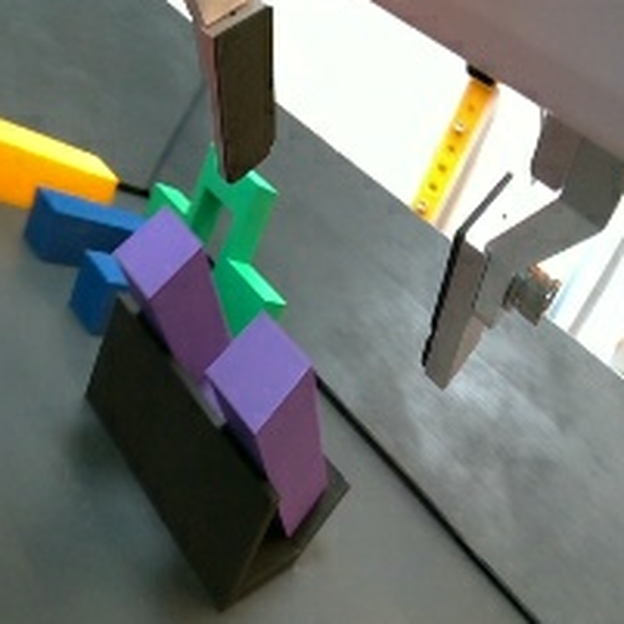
<question>Which object, the point at (259, 91) or the point at (76, 572), has more distance to the camera?</question>
<answer>the point at (76, 572)</answer>
<question>Does the point at (45, 57) sit beyond the 300 millimetres mark from the camera?</question>
<answer>yes</answer>
<question>Is the point at (172, 271) more remote from the camera than the point at (69, 600)?</question>
<answer>yes</answer>
<question>Is the point at (398, 578) at less than 600 millimetres from the camera?</question>
<answer>yes</answer>
<question>How far from the camera would you say the point at (162, 312) is? No need to be exact. Write numbers in words.</question>
<answer>two hundred seventeen millimetres</answer>
